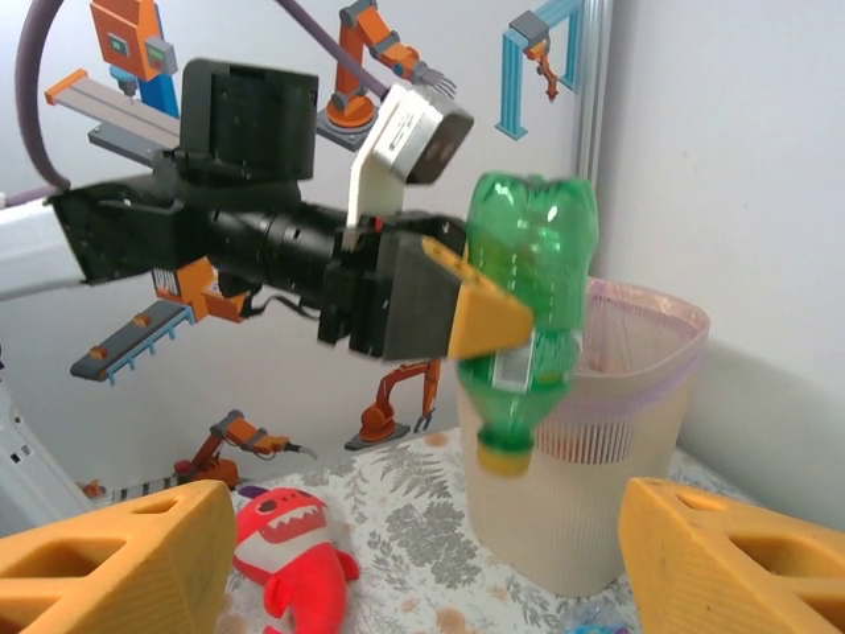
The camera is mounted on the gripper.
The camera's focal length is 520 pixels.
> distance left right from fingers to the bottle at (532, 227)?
47 millimeters right
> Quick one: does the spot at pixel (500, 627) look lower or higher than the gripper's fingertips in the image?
lower
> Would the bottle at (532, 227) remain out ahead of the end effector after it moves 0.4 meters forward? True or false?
false
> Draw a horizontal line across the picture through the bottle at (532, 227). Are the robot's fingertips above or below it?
below
